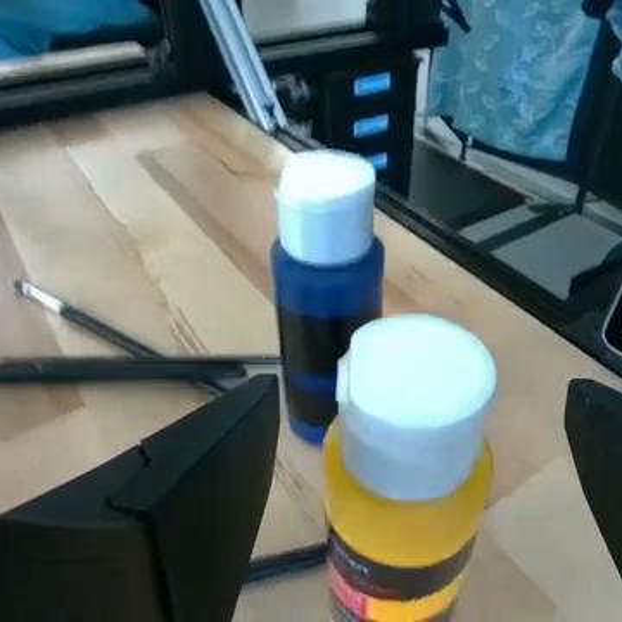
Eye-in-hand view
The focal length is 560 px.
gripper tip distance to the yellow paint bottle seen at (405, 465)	2.0 centimeters.
